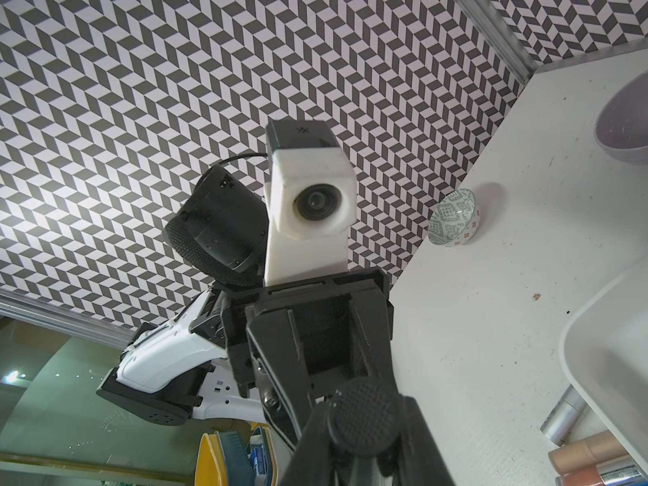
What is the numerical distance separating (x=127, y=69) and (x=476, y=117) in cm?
70.0

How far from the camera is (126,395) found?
0.356 meters

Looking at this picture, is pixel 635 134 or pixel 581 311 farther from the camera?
pixel 635 134

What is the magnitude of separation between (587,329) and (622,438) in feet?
0.317

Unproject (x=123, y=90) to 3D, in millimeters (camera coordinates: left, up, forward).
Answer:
(353, 252, 531)

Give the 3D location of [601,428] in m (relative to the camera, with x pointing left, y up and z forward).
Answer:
(-0.279, -0.175, 0.239)

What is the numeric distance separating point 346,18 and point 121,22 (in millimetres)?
382

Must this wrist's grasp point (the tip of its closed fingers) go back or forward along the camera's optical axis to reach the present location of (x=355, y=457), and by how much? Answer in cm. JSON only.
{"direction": "back", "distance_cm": 3.1}

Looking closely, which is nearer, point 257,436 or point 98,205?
point 98,205

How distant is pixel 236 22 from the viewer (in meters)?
0.511

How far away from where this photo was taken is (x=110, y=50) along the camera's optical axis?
511mm

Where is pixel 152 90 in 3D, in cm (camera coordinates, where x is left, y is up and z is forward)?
(30.7, 25.6, 53.5)

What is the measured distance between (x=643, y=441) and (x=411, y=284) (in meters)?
0.411

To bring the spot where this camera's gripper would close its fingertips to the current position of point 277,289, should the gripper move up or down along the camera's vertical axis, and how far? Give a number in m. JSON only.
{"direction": "up", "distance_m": 0.031}

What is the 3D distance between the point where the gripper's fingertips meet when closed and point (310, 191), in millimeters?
79

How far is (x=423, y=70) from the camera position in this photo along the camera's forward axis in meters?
0.567

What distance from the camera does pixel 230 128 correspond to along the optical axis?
567 millimetres

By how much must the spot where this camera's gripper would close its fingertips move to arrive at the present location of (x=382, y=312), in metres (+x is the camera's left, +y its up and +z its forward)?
(-0.017, 0.020, 0.048)

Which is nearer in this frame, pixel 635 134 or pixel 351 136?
pixel 635 134

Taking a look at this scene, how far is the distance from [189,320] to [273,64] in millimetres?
457

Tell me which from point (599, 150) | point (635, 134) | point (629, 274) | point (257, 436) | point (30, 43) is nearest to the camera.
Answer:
point (629, 274)

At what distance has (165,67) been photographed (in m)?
0.525

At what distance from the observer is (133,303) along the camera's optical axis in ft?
2.202

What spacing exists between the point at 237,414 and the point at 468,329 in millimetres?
376

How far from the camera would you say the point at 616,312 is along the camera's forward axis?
0.245 metres

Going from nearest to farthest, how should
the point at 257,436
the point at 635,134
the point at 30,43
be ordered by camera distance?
the point at 635,134 < the point at 30,43 < the point at 257,436

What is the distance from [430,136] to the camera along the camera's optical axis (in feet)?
2.014
